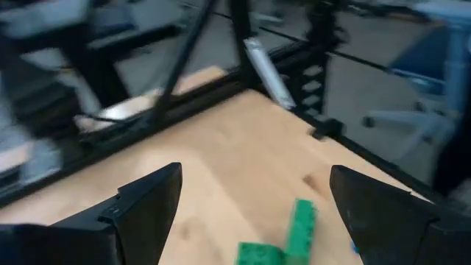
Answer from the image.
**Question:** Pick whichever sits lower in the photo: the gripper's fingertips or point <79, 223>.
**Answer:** Point <79, 223>.

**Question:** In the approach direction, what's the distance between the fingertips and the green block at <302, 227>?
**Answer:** Approx. 10.1 cm.

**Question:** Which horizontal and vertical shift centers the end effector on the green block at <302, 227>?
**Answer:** Right by 5.6 cm, down by 11.9 cm.

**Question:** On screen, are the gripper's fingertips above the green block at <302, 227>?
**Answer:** Yes.

